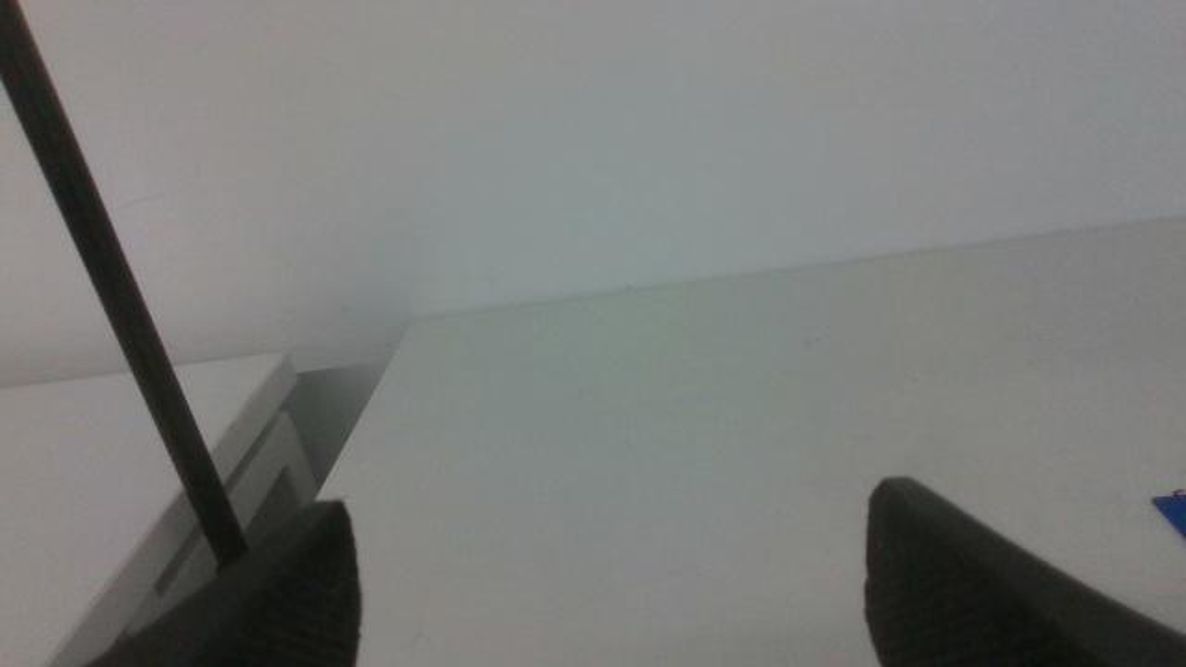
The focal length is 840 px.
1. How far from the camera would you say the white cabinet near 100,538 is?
45 cm
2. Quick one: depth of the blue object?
35 cm
